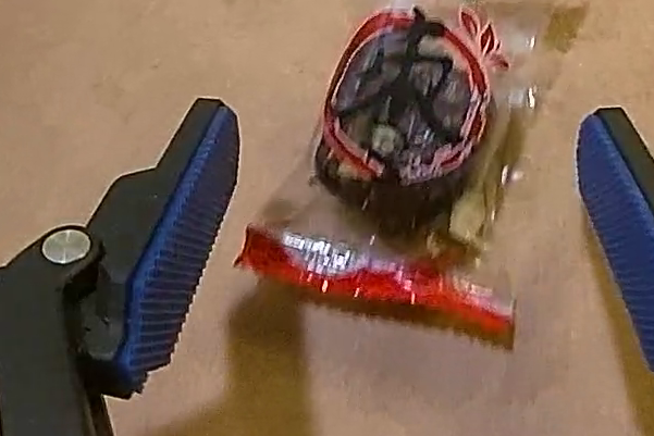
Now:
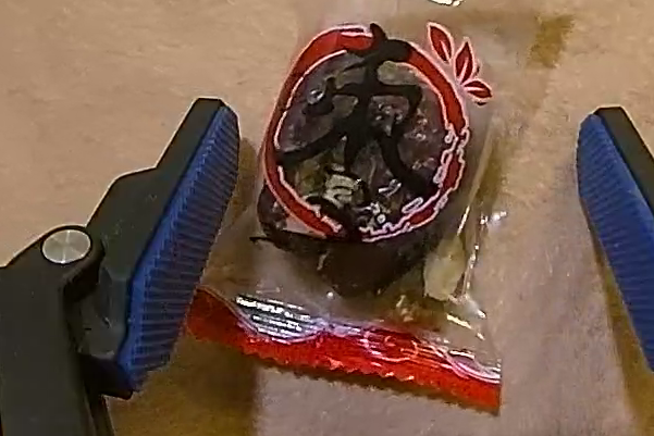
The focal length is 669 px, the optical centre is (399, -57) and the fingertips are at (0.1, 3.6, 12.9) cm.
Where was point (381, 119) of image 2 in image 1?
[420, 82]
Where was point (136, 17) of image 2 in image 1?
[207, 16]
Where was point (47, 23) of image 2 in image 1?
[126, 24]
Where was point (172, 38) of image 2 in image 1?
[239, 32]
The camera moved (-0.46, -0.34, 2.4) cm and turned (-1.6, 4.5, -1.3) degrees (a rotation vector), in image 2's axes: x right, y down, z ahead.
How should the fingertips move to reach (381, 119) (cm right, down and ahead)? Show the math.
Same point in image 1: (420, 82)
Lens distortion: small
Corrected for the turn = (420, 82) rotated by (1.6, -4.5, 1.3) degrees = (365, 63)
Shift in y = 63 − 119 = -56 px
Pixels from centre = 63 − (-57) = 120 px
Depth = (focal length × move down − pixels from centre × move ahead) / shift = (669 × (-0.34) − 120 × 2.4) / (-56) = (-227.46 − 288) / (-56) = -515.46 / (-56) = 9.2 cm
Right of the camera = (x − centre x) × depth / focal length = (381 − 399) × 9.2 / 669 = -0.2 cm
Down from the camera = (y − centre y) × depth / focal length = (119 − (-57)) × 9.2 / 669 = 2.4 cm
Offset = (right, down, depth) − fingertips = (-0.2, 2.4, 9.2) − (0.1, 3.6, 12.9) = (-0.3, -1.2, -3.7) cm
If I closed now, would that point be between the fingertips? no
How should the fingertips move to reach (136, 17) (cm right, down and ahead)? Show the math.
Same point in image 1: (207, 16)
Lens distortion: too large to triangulate
Depth ≈ 14.5 cm
Right of the camera ≈ -6.1 cm
Down from the camera ≈ 1.7 cm
Offset = (right, down, depth) − fingertips = (-6.1, 1.7, 14.5) − (0.1, 3.6, 12.9) = (-6.2, -1.9, 1.6) cm
If I closed now, would that point be between the fingertips? no
